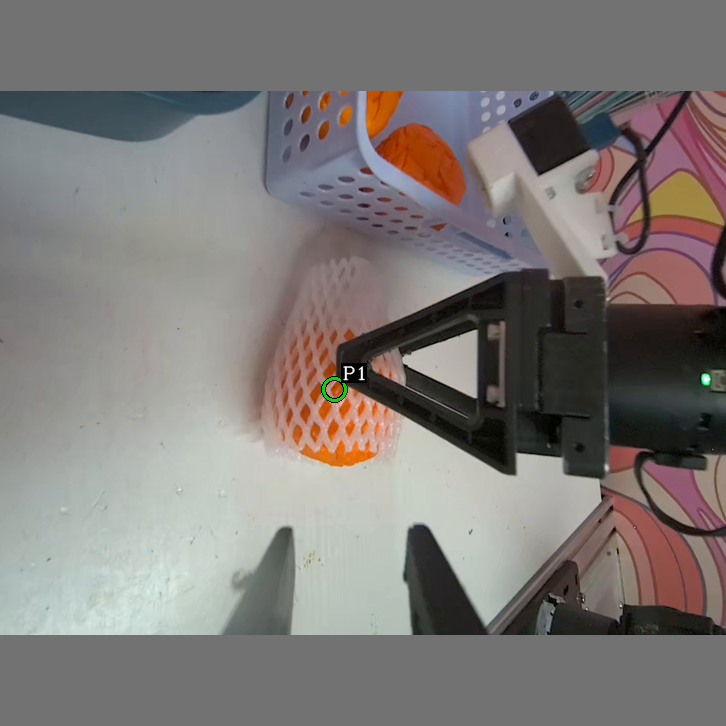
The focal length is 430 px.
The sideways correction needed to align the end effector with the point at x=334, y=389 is 0.3 inches left.
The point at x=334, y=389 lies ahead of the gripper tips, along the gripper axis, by 3.8 inches.
